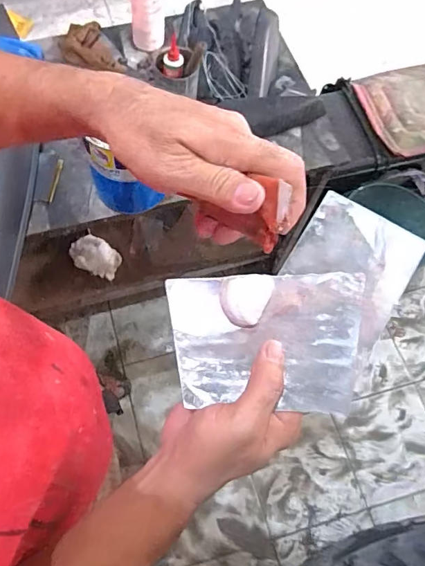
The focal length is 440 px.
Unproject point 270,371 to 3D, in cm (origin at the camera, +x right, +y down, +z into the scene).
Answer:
(3.8, 6.1, 30.1)

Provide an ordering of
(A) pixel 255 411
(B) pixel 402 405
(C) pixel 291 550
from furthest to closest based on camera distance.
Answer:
(B) pixel 402 405, (C) pixel 291 550, (A) pixel 255 411

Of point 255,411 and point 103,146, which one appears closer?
point 255,411

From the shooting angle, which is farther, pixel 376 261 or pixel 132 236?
pixel 132 236

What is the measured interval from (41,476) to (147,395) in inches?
46.82

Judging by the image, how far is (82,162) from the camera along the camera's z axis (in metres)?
1.046

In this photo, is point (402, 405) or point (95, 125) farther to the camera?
point (402, 405)

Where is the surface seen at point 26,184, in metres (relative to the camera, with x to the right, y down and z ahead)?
(-0.430, -0.224, 0.977)

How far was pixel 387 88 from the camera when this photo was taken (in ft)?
5.348

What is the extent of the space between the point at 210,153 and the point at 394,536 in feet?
4.710

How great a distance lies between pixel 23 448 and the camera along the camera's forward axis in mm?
294

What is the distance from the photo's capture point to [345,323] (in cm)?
32.7

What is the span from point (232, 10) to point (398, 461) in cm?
154.8

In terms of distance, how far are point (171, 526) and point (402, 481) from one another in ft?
4.949

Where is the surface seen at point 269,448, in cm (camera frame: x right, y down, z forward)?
(3.7, 11.3, 30.1)

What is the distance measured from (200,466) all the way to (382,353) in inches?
60.25

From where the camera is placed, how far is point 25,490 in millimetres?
290

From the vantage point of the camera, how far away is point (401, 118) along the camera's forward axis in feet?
5.072

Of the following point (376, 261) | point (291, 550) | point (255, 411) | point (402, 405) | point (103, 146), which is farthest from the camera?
point (402, 405)

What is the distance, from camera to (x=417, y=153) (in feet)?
4.867

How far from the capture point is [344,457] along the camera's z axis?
1527 millimetres

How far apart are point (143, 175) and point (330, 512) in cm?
149.3

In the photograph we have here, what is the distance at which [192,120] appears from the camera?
28.2 cm
